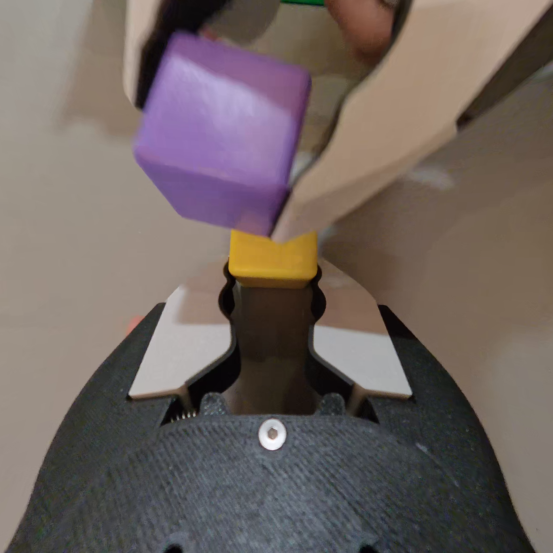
* **the spot at [358, 192] vs the spot at [196, 268] farther:** the spot at [196, 268]
* **the spot at [218, 38] vs the spot at [375, 323] nearer:** the spot at [375, 323]
* **measured distance the spot at [434, 314] to the spot at [358, 192]:** 11.9 centimetres
* **camera-nearest of the spot at [70, 275] and the spot at [252, 229]:** the spot at [252, 229]
* **depth at the spot at [434, 314]:** 14.5 centimetres
* **distance the spot at [196, 268] to the spot at [375, 323]:** 11.1 centimetres
* **line length the spot at [70, 275] to the spot at [252, 229]:** 13.8 centimetres
